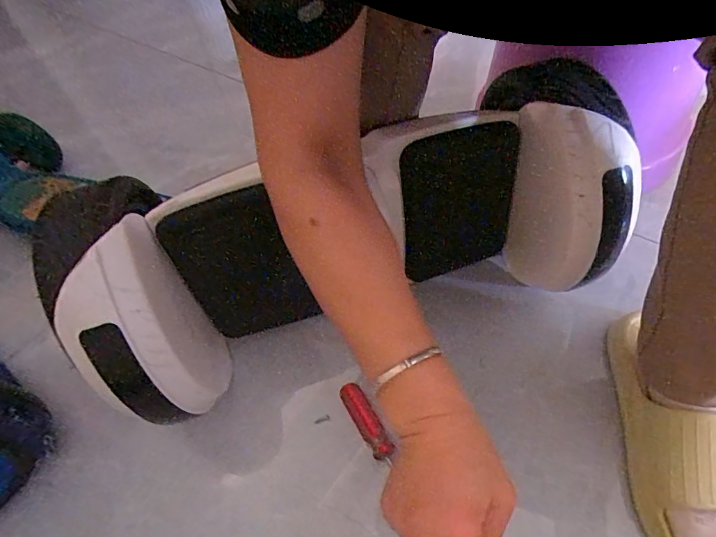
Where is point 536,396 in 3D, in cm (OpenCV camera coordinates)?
(20.1, 14.4, 47.7)

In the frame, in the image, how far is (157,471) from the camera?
464 millimetres

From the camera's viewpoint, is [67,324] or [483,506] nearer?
[483,506]

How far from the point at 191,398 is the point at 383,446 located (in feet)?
0.630

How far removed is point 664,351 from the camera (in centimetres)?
35.5

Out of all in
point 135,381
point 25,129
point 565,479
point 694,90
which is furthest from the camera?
point 25,129

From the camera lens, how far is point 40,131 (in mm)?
783

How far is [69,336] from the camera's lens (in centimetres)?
33.2

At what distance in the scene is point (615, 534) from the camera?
39.1cm

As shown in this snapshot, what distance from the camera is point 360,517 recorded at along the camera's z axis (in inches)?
16.23

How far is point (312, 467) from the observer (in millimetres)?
453

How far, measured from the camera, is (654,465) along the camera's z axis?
1.234ft

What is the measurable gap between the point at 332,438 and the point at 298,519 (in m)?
0.081

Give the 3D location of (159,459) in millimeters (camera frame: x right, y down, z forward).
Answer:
(-211, 204, 470)

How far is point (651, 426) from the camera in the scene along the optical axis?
0.389 metres

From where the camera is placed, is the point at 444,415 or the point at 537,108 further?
the point at 537,108

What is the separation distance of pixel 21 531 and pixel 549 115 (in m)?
0.640

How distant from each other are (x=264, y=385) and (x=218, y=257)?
161 millimetres

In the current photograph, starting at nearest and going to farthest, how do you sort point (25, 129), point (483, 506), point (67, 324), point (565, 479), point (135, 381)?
1. point (483, 506)
2. point (67, 324)
3. point (135, 381)
4. point (565, 479)
5. point (25, 129)

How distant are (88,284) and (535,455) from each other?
0.443 m

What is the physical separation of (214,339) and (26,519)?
9.82 inches

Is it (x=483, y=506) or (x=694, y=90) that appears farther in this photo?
(x=694, y=90)

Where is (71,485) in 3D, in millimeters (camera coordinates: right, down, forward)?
(-302, 229, 468)
